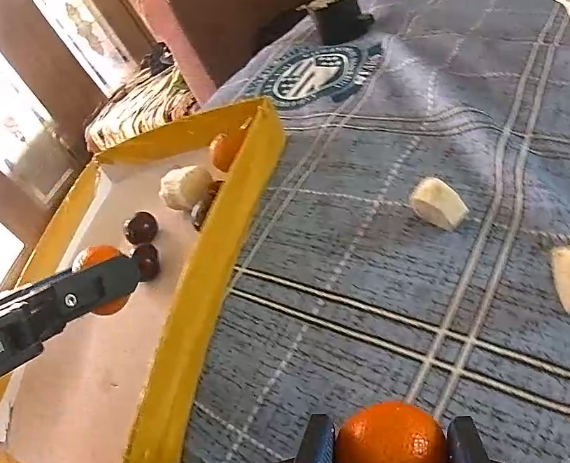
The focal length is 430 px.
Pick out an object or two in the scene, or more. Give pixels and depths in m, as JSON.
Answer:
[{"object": "tabletop", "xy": [568, 392], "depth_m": 0.138}]

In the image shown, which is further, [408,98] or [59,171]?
[59,171]

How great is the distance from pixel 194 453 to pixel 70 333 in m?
0.19

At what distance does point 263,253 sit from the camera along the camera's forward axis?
28.3cm

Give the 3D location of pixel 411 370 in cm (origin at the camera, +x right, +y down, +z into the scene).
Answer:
(5.7, 6.3, 18.2)

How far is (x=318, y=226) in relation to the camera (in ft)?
0.90

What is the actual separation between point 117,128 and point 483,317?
93.95 inches

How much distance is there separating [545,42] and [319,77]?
22.0 cm

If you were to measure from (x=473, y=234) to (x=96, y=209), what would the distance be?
38.9 cm

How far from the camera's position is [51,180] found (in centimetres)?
287.4

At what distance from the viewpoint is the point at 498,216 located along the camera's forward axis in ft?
0.70

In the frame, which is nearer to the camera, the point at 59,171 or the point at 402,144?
the point at 402,144

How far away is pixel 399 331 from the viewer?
199 millimetres

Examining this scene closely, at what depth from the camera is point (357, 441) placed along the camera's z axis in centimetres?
10.5

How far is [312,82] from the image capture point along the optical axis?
0.42 metres

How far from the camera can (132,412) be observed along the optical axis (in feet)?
0.81

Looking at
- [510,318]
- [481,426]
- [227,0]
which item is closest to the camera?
[481,426]

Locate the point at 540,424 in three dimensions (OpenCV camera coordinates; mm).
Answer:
(100, 76, 136)
